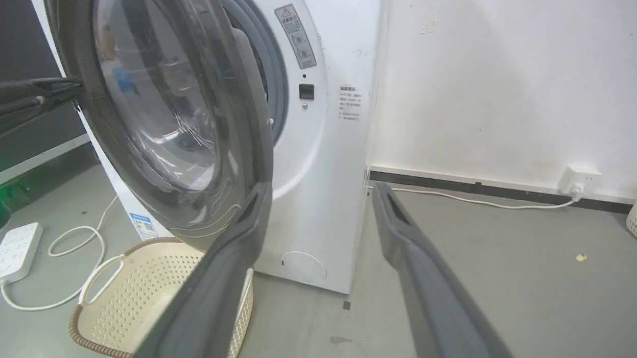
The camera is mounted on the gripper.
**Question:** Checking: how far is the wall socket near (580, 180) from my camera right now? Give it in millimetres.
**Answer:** Around 786 mm.

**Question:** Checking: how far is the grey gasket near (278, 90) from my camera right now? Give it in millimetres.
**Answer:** Around 378 mm.

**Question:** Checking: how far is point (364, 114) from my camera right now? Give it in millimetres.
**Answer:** Around 345 mm.

